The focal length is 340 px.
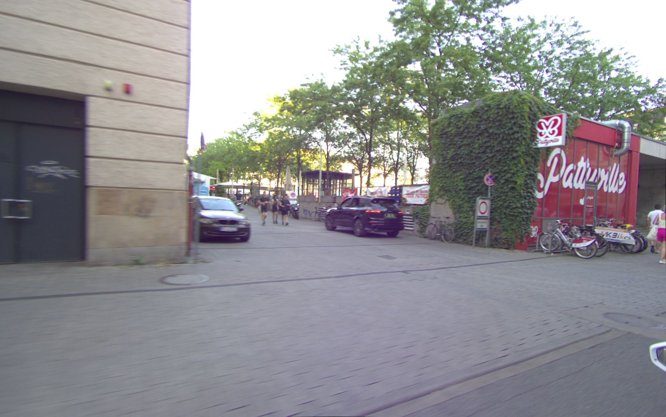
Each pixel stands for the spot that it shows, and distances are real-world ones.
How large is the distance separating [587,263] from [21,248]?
44.8 feet

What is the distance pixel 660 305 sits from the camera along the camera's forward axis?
5.79 meters

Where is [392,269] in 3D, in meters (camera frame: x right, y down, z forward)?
(1.31, 1.29, 7.81)

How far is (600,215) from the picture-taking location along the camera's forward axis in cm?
1556

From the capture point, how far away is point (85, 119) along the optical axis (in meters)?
6.30

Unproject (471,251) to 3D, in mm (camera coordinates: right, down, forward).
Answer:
(4468, 1272, 11206)

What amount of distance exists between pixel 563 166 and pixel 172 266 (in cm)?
1452

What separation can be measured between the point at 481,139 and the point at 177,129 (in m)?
10.4

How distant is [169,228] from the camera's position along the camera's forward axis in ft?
23.2

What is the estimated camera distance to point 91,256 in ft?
21.1

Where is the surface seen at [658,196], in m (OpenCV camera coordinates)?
(21.24, -0.94, 22.42)

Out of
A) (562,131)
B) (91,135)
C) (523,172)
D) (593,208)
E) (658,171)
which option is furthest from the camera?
(658,171)

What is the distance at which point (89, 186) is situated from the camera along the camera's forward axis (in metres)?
6.41

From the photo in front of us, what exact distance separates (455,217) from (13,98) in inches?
526

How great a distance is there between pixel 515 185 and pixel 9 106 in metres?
13.3

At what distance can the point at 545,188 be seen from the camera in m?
13.2

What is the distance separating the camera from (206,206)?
13.4 metres

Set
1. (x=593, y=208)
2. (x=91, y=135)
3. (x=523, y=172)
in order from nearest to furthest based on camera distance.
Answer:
(x=91, y=135), (x=523, y=172), (x=593, y=208)

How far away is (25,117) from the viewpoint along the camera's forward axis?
639 centimetres

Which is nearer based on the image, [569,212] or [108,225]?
[108,225]

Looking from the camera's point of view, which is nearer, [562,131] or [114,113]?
[114,113]

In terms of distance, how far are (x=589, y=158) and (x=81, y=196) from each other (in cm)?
1804
